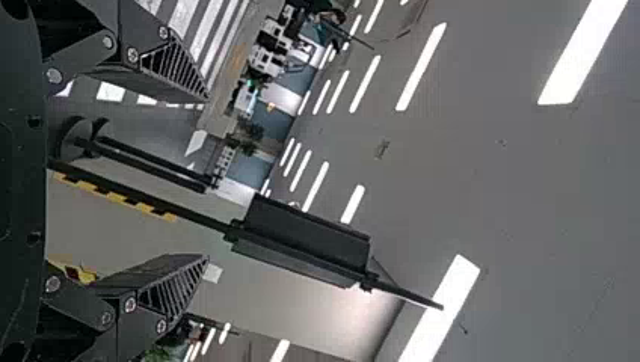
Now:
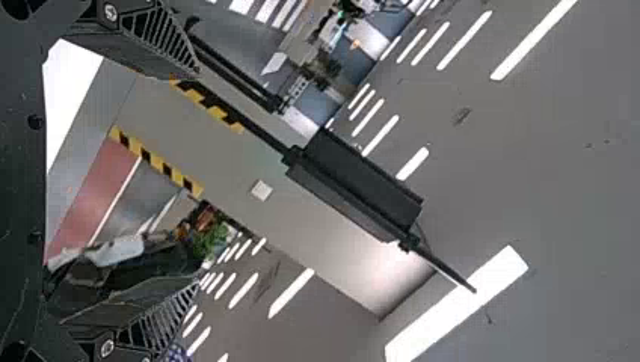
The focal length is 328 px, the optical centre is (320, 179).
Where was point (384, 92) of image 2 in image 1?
[309, 144]
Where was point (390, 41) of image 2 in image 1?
[302, 97]
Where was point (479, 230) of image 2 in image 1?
[429, 248]
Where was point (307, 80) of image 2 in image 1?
[233, 149]
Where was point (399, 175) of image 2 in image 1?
[343, 219]
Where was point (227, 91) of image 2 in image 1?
[151, 182]
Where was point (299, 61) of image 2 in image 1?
[221, 133]
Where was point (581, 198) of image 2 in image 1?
[500, 194]
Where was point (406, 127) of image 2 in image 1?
[338, 171]
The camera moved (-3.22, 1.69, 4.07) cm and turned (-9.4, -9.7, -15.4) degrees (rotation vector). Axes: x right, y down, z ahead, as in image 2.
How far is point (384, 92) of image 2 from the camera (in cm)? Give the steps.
In image 1: (309, 144)
Lens distortion: small
Corrected for the turn = (309, 144) rotated by (9.4, 9.7, 15.4) degrees = (382, 94)
Shift in x = 382 - 384 = -2 px, too small to triangulate
Depth ≈ 858.3 cm
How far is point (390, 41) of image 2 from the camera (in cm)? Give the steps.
In image 1: (302, 97)
Lens distortion: small
Corrected for the turn = (302, 97) rotated by (9.4, 9.7, 15.4) degrees = (389, 42)
Shift in x = 389 - 390 = -1 px, too small to triangulate
Depth ≈ 1082.8 cm
